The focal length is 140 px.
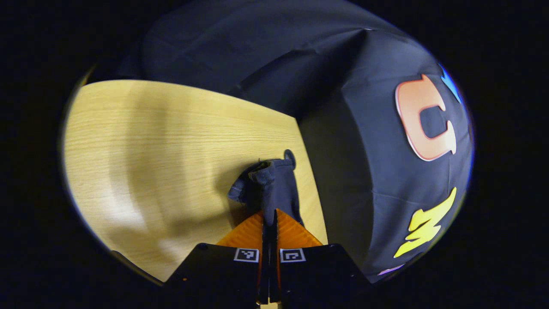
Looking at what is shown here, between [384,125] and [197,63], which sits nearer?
[384,125]

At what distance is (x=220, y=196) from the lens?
16.0 centimetres

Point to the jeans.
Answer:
[270, 188]

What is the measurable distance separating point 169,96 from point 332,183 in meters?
0.452

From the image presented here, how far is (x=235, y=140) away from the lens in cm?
21.1

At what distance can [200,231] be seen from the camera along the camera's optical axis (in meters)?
0.118

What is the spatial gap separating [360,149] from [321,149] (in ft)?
0.393

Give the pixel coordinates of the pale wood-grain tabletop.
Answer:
[150,142]

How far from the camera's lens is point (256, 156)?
238 mm

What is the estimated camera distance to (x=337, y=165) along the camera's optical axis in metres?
0.367

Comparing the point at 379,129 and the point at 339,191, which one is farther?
the point at 339,191

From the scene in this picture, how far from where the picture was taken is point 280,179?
0.234 m

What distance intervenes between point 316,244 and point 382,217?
401mm

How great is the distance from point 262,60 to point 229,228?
0.534 metres

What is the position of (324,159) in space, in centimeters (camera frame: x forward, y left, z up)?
(39.5, -15.1, -1.0)

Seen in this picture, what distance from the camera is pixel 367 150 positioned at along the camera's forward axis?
30.5 cm

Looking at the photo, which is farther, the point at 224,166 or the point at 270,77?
the point at 270,77

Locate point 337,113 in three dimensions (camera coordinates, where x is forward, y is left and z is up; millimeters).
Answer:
(338, -178, 140)

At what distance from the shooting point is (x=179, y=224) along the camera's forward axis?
0.104 m
